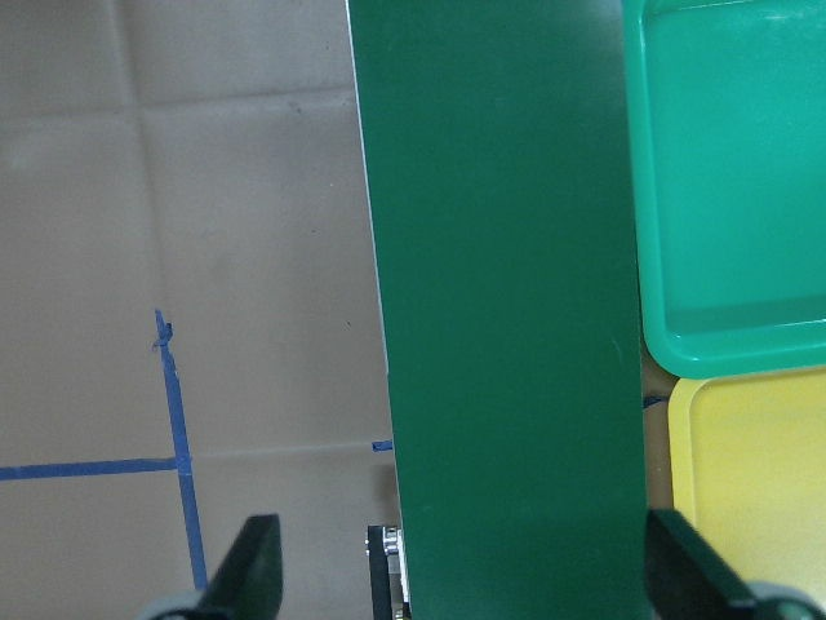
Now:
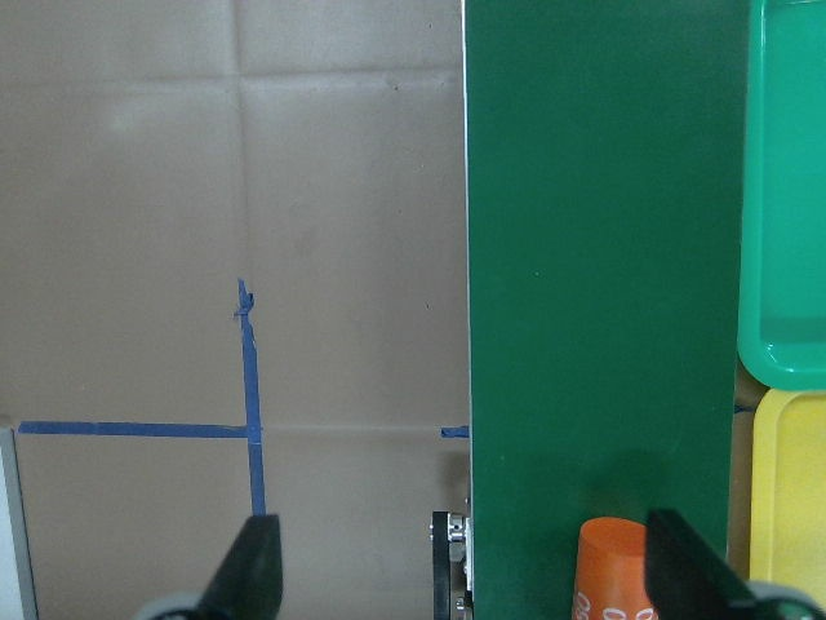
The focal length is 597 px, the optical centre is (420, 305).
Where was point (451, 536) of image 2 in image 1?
[386, 549]
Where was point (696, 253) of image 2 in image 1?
[593, 255]
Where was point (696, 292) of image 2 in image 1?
[596, 292]
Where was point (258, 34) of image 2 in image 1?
[156, 63]
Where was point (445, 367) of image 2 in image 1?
[371, 382]
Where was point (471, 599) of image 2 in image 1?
[409, 611]
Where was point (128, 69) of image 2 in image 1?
[23, 105]
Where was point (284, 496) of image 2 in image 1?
[220, 526]
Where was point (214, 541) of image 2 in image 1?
[152, 578]
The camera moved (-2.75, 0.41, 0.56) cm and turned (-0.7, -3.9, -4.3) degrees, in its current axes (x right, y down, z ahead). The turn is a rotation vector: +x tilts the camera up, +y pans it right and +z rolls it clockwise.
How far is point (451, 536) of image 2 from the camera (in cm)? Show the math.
Match in image 1: (386, 549)
Lens distortion: small
Without the rotation = (386, 549) rotated by (0.7, 3.9, 4.3) degrees = (409, 538)
Disparity in x = 409 - 451 = -42 px
Pixels from centre = 409 - 420 = -11 px
Depth = (focal length × move right - pixels from centre × move ahead) / disparity = (597 × (-2.75) - (-11) × 0.56) / (-42) = (-1641.75 - (-6.16)) / (-42) = -1635.59 / (-42) = 38.9 cm
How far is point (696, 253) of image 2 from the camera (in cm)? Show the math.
Match in image 1: (593, 255)
Lens distortion: small
Without the rotation = (593, 255) rotated by (0.7, 3.9, 4.3) degrees = (642, 261)
Disparity in x = 642 - 696 = -54 px
Pixels from centre = 642 - 420 = 222 px
Depth = (focal length × move right - pixels from centre × move ahead) / disparity = (597 × (-2.75) - 222 × 0.56) / (-54) = (-1641.75 - 124.32) / (-54) = -1766.07 / (-54) = 32.7 cm
